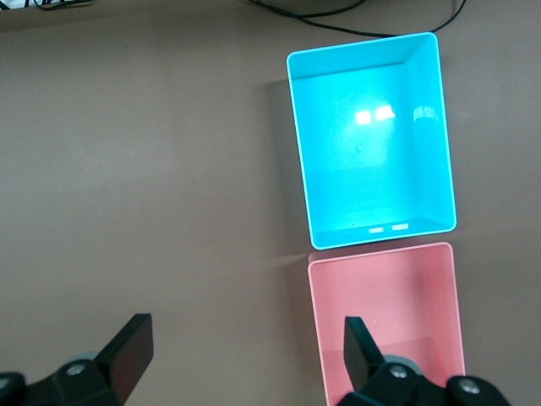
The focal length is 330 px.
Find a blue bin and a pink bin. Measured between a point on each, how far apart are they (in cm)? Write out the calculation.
Blue bin: pixel (368, 109), depth ≈ 62.4 cm
Pink bin: pixel (401, 289), depth ≈ 63.8 cm
Difference across the image ≈ 35.5 cm
Depth difference = 63.8 - 62.4 = 1.4 cm
Distance = √(difference across the image² + depth difference²) = √(35.5² + 1.4²) = 35.5 cm
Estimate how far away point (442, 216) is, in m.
0.565
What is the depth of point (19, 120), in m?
0.631
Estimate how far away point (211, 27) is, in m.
0.616
